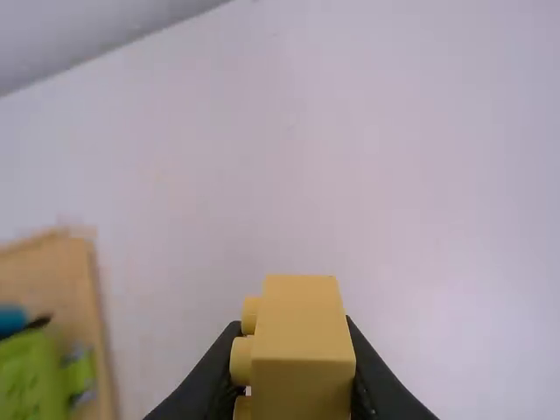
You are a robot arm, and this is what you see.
Figure out whether the yellow block located at (302, 349) or point (108, 272) is nearer the camera.
1) the yellow block located at (302, 349)
2) point (108, 272)
1)
Is point (27, 229) more than 20 cm from where the picture was taken?
1) Yes
2) No
1)
From where the camera stands, is point (466, 181) or point (338, 346) closer?
1) point (466, 181)
2) point (338, 346)
2)
What's the distance from my viewpoint to point (213, 294)?
1) 11.3 cm
2) 54.5 cm
3) 24.8 cm
4) 5.1 cm
3)
Let me know the depth of point (446, 46).
1) 45.3 cm
2) 28.5 cm
2)
What is the depth value of point (94, 193)?
1) 29.1 cm
2) 64.4 cm
3) 19.6 cm
4) 43.3 cm
1)
